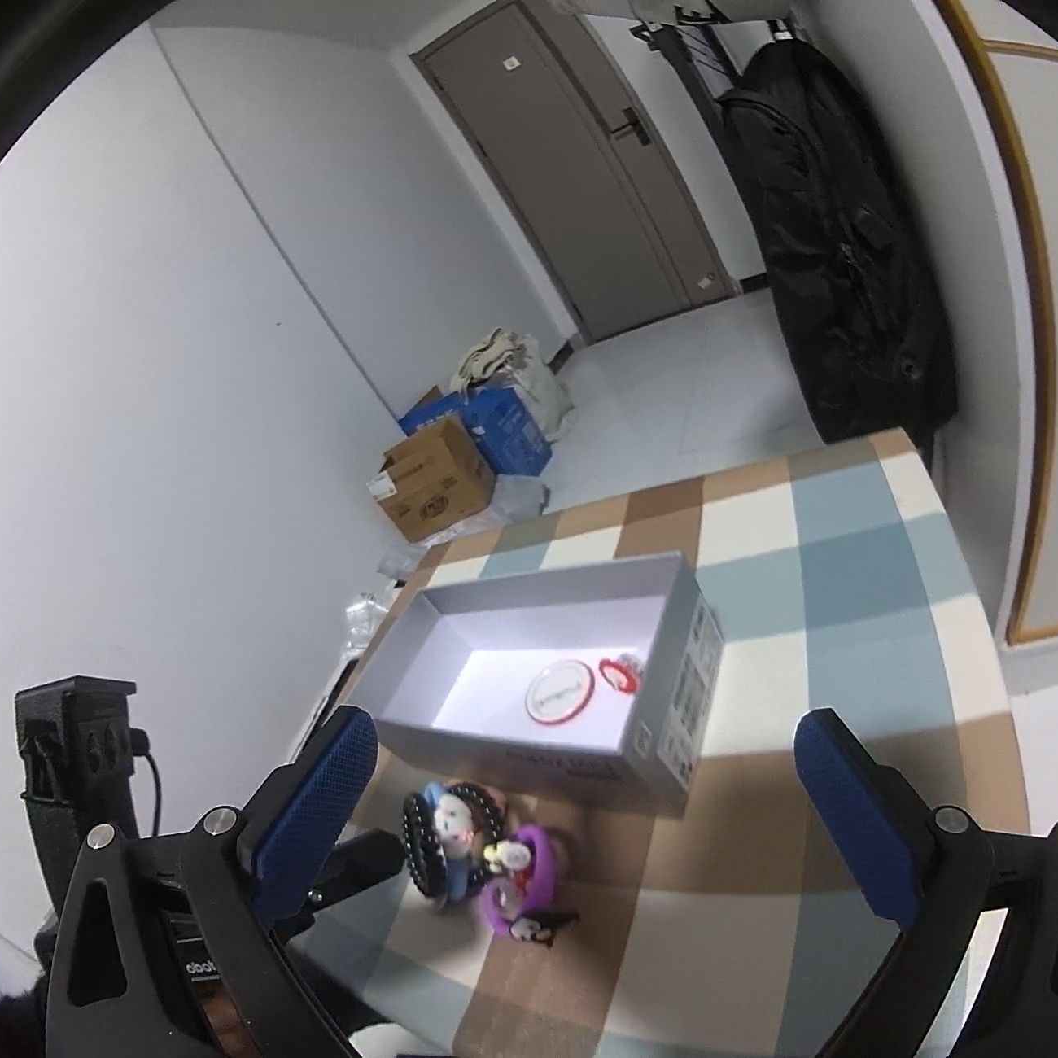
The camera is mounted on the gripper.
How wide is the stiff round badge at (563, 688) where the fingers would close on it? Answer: 4.2 cm
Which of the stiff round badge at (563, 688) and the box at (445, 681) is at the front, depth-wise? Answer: the stiff round badge
